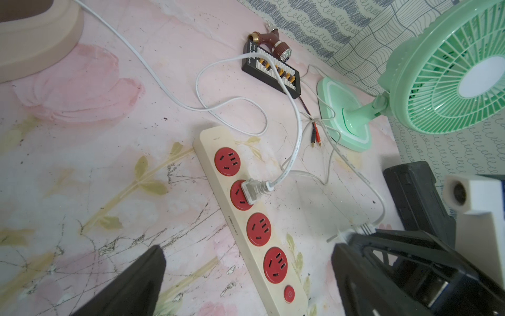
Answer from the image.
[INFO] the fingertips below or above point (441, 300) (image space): Above
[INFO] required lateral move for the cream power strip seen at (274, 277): Right
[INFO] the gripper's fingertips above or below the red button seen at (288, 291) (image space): Above
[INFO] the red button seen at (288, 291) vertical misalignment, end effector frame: 0.152 m down
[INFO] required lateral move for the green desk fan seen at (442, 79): Right
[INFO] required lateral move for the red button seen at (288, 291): Right
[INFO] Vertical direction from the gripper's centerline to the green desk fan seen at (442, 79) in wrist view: Up
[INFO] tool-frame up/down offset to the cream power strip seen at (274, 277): 0.133 m down
